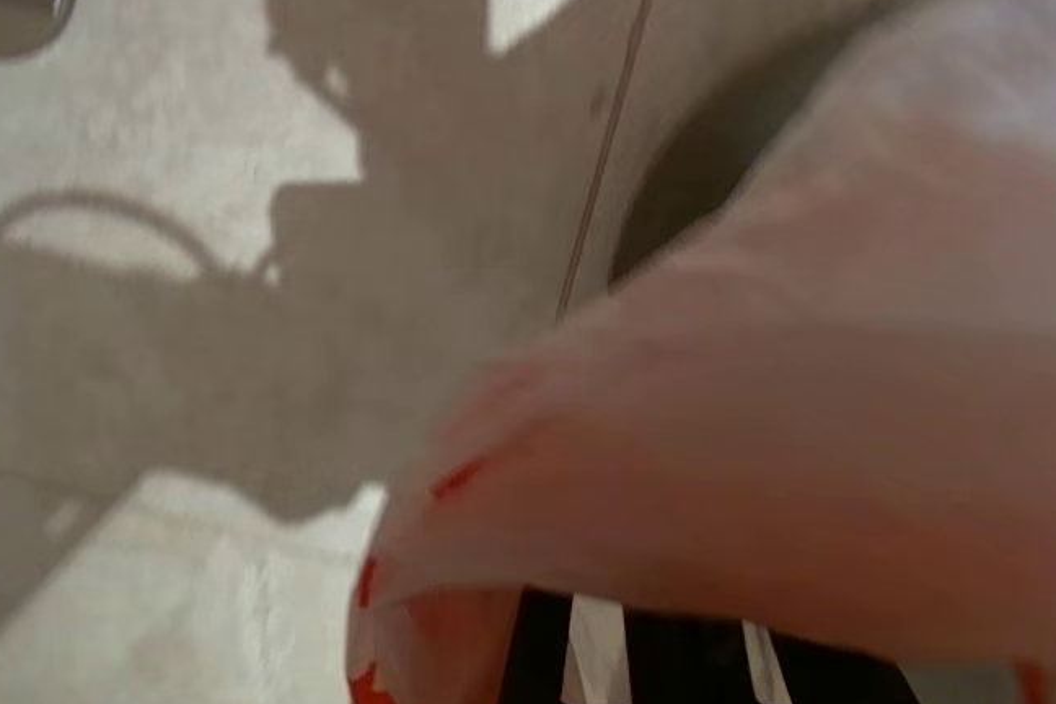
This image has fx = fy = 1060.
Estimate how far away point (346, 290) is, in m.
0.396
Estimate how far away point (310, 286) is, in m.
0.396
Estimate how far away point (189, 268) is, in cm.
39.7
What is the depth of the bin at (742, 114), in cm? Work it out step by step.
Real size ≈ 11.3 cm
Endpoints: (611, 266), (824, 20)
Apparent size = √((824 − 611)² + (266 − 20)²) = 325 px
Depth = focal length × real size / apparent size = 1060 × 11.3 / 325 = 36.9 cm
